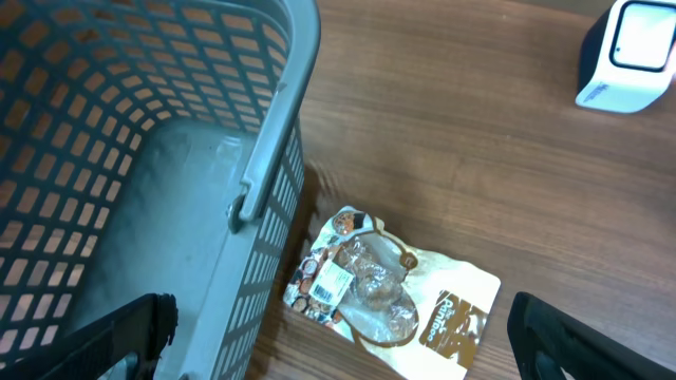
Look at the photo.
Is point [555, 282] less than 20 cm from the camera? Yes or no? no
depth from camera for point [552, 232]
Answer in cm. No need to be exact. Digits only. 44
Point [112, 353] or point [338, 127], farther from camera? point [338, 127]
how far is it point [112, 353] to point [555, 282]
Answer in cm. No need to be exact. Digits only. 48
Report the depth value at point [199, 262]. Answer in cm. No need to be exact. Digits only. 44
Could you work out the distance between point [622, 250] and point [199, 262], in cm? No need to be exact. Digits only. 54
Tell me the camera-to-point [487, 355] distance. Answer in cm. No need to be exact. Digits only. 41
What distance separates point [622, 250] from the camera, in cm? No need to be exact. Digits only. 43
